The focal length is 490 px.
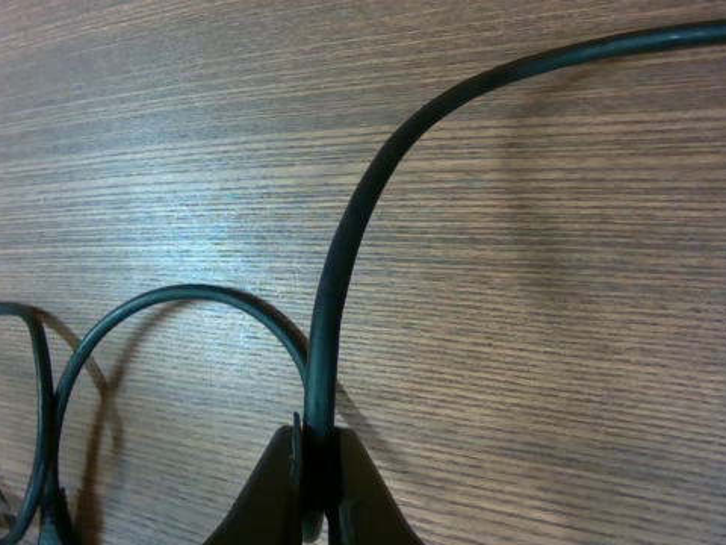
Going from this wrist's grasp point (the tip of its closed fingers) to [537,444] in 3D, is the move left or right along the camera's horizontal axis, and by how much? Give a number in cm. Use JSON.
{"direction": "right", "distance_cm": 5.8}

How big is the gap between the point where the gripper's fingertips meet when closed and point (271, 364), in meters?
0.079

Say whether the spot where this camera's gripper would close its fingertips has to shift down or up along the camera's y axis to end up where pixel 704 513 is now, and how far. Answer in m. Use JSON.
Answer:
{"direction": "down", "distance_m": 0.026}

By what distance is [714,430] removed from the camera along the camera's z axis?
0.132 m

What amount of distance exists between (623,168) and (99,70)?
0.209 meters

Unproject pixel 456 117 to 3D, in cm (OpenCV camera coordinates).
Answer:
(2.9, -4.9, 15.9)

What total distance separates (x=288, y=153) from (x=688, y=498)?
155 mm

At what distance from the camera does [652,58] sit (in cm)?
14.4

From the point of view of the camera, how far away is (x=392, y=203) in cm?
16.2

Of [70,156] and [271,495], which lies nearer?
[271,495]

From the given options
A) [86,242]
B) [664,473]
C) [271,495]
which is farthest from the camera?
[86,242]

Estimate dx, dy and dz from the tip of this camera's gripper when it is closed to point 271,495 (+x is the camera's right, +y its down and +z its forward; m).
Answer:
(-0.003, -0.004, -0.029)

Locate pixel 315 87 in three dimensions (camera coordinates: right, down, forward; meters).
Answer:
(-0.017, -0.066, 0.174)

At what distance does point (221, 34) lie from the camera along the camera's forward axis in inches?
7.43

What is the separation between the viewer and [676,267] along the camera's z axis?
0.138m

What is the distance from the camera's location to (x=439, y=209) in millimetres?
158

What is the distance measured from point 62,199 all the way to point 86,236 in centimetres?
2.4

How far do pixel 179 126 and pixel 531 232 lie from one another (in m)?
0.138

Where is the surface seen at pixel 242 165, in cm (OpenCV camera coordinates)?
(-4.5, -4.0, 18.0)

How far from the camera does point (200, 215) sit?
0.184 meters

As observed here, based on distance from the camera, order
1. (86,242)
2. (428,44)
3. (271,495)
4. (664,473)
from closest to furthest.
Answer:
(271,495)
(664,473)
(428,44)
(86,242)

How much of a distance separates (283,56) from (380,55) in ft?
0.123

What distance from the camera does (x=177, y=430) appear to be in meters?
0.178

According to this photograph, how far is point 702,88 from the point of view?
0.140m

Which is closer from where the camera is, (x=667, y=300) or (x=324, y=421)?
(x=324, y=421)

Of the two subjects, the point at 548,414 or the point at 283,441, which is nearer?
the point at 283,441

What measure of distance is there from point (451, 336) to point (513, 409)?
2.7 centimetres
